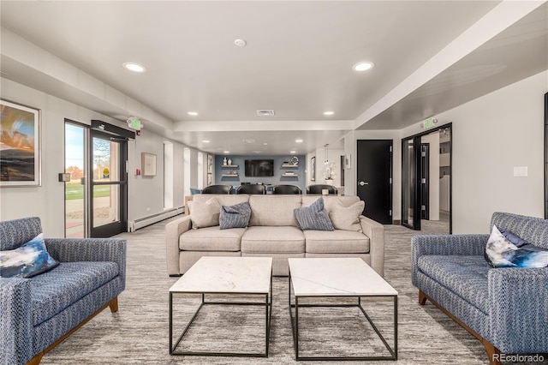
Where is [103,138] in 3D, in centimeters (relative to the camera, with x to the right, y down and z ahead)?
(-312, -80, 459)

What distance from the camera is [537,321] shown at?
142 centimetres

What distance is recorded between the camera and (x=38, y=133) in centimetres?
321

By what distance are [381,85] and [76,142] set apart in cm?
477

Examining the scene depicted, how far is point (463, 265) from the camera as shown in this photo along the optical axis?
200cm

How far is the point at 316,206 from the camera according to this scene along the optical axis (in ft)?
10.3

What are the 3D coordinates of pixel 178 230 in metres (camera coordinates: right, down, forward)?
(-1.08, 0.54, 2.83)

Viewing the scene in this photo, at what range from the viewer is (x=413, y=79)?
3244mm

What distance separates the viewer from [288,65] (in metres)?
2.96

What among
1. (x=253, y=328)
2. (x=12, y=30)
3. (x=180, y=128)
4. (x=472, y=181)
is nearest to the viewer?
(x=253, y=328)

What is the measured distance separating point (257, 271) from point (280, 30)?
6.80 feet

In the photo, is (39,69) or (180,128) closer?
(39,69)

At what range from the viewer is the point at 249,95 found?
4043 mm

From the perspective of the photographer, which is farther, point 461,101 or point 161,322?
point 461,101

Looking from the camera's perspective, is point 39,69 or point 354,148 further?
point 354,148

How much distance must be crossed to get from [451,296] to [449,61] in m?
2.23

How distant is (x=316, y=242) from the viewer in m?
2.75

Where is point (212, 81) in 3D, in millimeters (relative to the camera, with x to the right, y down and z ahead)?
(-844, -1387, 3467)

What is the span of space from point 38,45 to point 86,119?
172 cm

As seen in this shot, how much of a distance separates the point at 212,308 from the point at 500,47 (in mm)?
3386

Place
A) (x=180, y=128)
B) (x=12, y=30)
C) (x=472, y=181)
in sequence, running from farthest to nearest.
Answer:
(x=180, y=128)
(x=472, y=181)
(x=12, y=30)

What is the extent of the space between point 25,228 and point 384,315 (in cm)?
293

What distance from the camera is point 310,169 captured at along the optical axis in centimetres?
1174
